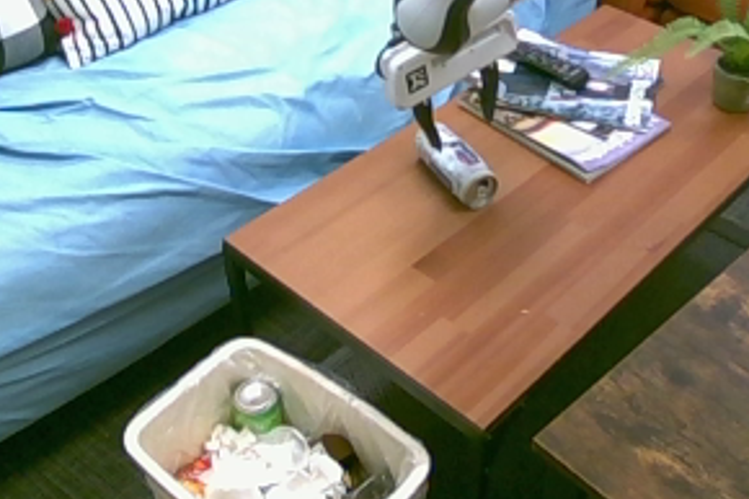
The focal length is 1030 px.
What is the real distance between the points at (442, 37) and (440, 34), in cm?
0.4
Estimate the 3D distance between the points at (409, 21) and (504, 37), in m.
0.26
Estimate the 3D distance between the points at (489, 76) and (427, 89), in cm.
10.6
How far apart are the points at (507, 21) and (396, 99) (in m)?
0.18
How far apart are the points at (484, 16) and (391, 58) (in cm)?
17.9
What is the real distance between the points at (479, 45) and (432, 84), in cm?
8.0
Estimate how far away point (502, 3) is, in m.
1.14
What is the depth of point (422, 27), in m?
1.10
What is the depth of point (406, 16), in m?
1.11
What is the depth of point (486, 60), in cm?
133.6
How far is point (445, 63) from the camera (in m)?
1.30
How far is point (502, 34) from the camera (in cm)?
133.1
